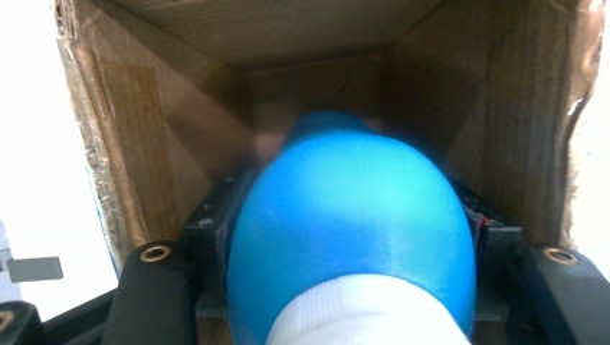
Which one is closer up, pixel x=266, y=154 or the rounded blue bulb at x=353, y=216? the rounded blue bulb at x=353, y=216
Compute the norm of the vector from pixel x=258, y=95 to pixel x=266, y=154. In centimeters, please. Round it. 4 centimeters
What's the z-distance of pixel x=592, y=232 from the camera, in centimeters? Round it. 24 centimeters
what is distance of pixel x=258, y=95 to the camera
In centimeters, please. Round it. 22 centimeters
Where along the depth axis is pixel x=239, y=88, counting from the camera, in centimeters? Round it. 20 centimeters
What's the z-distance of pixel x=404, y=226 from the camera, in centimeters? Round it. 6 centimeters
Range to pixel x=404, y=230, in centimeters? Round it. 6 centimeters
